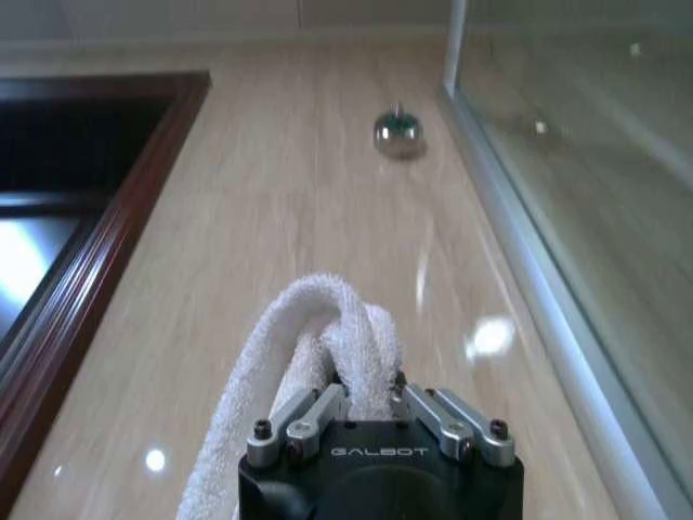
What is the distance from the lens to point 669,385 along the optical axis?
0.822 ft

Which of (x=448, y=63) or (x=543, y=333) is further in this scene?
(x=448, y=63)

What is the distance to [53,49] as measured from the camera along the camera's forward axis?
0.970 metres

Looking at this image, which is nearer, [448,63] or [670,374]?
[670,374]

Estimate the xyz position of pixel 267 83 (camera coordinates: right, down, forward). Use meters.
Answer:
(-0.189, -0.317, 0.812)

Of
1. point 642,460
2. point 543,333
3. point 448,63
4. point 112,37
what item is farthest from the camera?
point 112,37

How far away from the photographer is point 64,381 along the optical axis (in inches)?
13.45

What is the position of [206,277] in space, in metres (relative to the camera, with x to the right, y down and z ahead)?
(-0.176, 0.011, 0.432)

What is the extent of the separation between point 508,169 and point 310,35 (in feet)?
2.295

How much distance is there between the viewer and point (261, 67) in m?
0.873

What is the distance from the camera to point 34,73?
882 mm

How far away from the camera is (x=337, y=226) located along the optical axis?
0.489 meters

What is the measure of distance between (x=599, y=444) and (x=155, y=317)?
43.4 centimetres

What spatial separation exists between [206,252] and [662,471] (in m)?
0.476

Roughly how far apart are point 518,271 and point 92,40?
1173 millimetres

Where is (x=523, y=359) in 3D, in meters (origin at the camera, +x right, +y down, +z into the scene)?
(0.169, 0.068, 0.340)

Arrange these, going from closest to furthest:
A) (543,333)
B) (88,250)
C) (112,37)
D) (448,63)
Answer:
(543,333) < (88,250) < (448,63) < (112,37)

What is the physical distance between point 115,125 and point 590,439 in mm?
921

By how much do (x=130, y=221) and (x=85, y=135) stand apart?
0.434 m

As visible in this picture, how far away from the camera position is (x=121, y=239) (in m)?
0.460

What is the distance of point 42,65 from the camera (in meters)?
0.907

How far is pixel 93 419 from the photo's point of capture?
0.321 m

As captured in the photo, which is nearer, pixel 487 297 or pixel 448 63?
pixel 487 297
